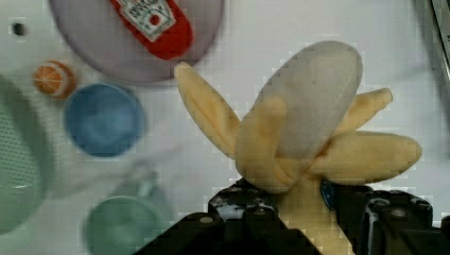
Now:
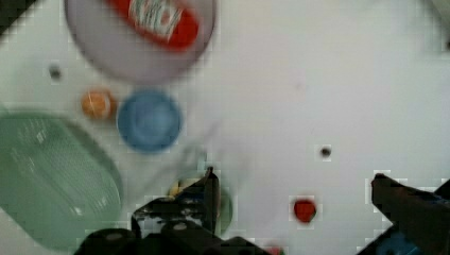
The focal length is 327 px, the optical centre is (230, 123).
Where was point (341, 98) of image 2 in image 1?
[405, 85]
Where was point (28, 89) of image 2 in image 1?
out of view
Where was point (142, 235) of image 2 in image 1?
on the gripper
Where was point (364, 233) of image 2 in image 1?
hidden
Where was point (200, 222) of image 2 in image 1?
on the gripper
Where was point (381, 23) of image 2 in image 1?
out of view
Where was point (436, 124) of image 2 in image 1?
out of view
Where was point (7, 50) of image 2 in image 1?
out of view
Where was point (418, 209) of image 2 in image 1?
on the gripper
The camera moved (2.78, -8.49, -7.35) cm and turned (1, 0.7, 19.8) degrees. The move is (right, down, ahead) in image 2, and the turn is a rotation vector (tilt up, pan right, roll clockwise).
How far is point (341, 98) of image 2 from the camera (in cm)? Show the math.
Same point in image 1: (405, 85)
Lens distortion: small
With the camera's turn undone = (405, 85) rotated by (-1, -0.7, -19.8) degrees = (377, 35)
Shift in y = 35 - 98 = -63 px
Pixels from centre = 35 - 123 = -88 px
Depth = (focal length * move down - pixels from centre * move ahead) / shift = (327 * (-8.49) - (-88) * (-7.35)) / (-63) = (-2776.23 - 646.8) / (-63) = -3423.03 / (-63) = 54.3 cm
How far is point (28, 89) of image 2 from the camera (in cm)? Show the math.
Same point in image 1: out of view, so can't triangulate
Estimated depth ~ 53.0 cm
